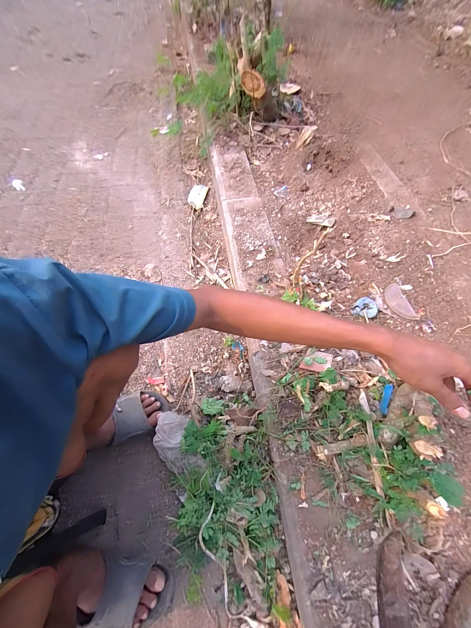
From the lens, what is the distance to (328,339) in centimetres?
31.5

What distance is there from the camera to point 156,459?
1.857ft

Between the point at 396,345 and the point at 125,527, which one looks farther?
the point at 125,527

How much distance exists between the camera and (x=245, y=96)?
105.9 cm

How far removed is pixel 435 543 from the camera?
0.41m

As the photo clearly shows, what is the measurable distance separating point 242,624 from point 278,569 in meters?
0.11

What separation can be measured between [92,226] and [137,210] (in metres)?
0.19

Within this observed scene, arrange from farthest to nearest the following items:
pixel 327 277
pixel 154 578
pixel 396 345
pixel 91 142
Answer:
pixel 91 142 > pixel 327 277 > pixel 154 578 > pixel 396 345

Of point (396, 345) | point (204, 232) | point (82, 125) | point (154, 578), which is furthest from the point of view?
point (82, 125)

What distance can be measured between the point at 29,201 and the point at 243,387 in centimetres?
123.8

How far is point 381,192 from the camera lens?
3.061 ft

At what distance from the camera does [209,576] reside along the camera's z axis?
46.5cm

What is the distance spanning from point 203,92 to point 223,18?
1.25 metres

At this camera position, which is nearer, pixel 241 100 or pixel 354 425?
pixel 354 425

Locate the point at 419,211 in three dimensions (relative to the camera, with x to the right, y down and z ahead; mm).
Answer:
(676, -374, 883)

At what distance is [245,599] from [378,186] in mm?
1295

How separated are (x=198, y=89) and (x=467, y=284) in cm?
149.0

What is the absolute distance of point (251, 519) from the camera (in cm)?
48.2

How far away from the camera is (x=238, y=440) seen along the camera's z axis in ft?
1.72

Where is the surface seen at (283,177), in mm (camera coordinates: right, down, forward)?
(197, -558, 997)

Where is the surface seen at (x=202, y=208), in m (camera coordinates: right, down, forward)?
(-0.142, -0.453, 1.043)

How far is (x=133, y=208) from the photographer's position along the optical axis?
3.438 ft

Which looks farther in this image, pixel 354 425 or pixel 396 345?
pixel 354 425
